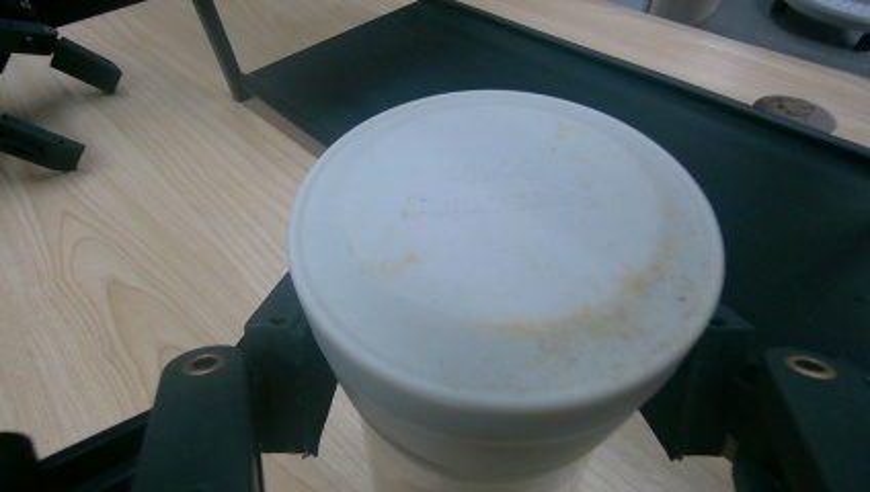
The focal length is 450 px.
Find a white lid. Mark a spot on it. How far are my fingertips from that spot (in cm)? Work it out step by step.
Where the fingertips would meet: at (469, 280), depth ≈ 11.2 cm
White lid: at (505, 240), depth ≈ 6.5 cm
Forward = object depth - fingertip depth = 6.5 - 11.2 = -4.7 cm
Right of the fingertips ≈ 0.1 cm
Down from the fingertips ≈ -0.9 cm
Distance = √(forward² + right² + down²) = √((-4.7)² + 0.1² + (-0.9)²) = 4.8 cm
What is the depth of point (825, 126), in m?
0.290
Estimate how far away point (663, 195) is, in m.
0.070
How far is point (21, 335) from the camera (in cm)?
19.4
